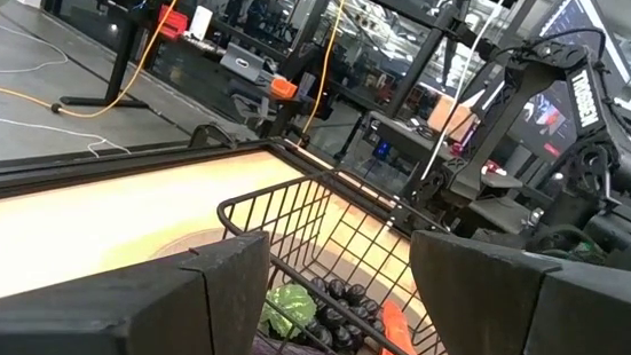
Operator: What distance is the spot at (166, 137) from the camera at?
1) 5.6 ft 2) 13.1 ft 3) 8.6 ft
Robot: 3
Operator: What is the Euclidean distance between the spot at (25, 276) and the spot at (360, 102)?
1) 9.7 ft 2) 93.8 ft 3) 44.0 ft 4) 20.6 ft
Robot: 1
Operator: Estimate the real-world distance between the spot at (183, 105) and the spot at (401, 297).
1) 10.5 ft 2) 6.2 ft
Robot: 1
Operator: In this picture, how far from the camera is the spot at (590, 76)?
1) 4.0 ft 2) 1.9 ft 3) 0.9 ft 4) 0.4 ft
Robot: 2
